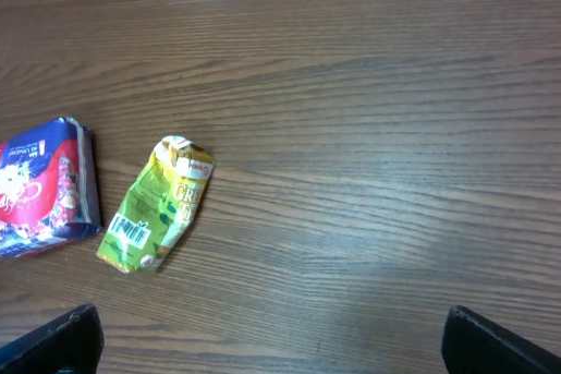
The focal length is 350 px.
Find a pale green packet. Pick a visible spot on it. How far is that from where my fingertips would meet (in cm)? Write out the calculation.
Where the fingertips would meet: at (269, 324), depth ≈ 9.5 cm
Pale green packet: at (156, 213), depth ≈ 33.3 cm
Ahead = object depth - fingertip depth = 33.3 - 9.5 = 23.8 cm
Right of the fingertips ≈ -10.7 cm
Down from the fingertips ≈ -1.7 cm
Straight-line distance = sqrt(ahead^2 + right^2 + down^2) = sqrt(23.8^2 + (-10.7)^2 + (-1.7)^2) = 26.1 cm
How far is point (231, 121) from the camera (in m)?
0.370
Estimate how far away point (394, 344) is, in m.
0.295
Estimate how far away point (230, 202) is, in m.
0.356
